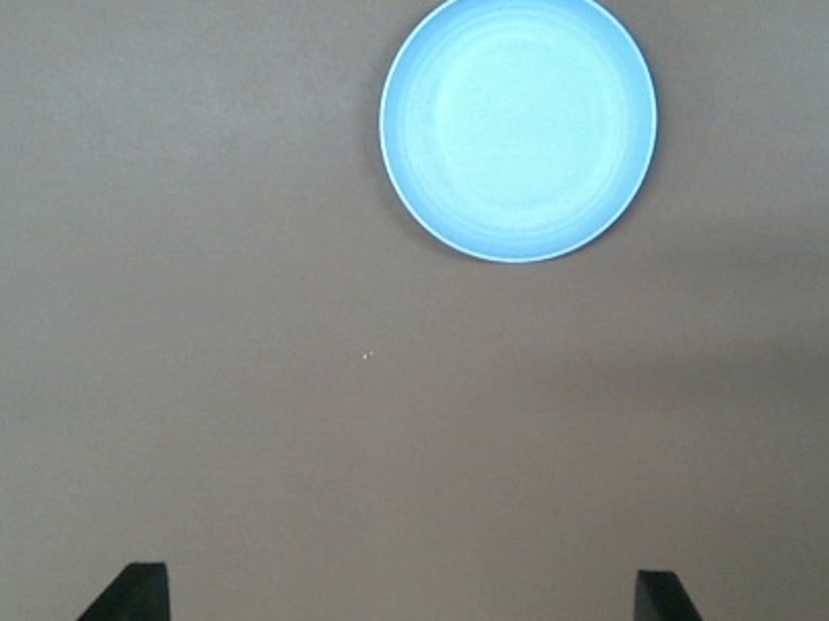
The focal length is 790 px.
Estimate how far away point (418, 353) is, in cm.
63.3
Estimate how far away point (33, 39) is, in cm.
59.8
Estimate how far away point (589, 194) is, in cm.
58.8
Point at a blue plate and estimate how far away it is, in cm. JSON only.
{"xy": [520, 117], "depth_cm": 58.4}
